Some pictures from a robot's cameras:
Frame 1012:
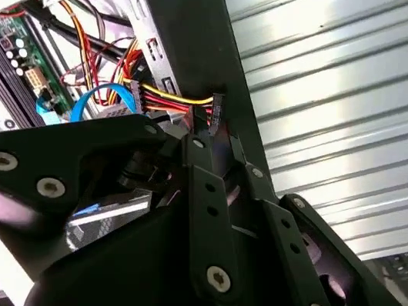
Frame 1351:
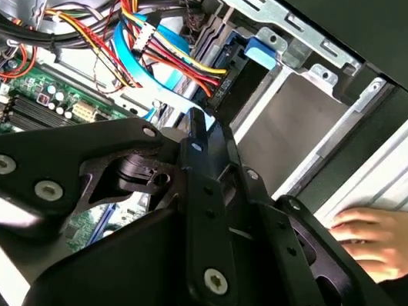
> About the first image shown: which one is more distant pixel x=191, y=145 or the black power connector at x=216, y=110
The black power connector at x=216, y=110.
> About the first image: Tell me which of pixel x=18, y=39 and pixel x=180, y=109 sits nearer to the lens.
Pixel x=180, y=109.
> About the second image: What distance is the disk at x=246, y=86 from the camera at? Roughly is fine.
172 mm.
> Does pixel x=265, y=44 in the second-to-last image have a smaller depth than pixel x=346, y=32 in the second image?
No.
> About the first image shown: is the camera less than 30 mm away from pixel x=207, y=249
No.
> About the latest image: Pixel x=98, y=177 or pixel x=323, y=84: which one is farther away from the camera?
Pixel x=323, y=84.
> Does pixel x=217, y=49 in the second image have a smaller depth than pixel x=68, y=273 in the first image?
No.
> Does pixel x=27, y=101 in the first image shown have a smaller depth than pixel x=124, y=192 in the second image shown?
No.
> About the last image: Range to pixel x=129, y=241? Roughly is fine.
74 mm.
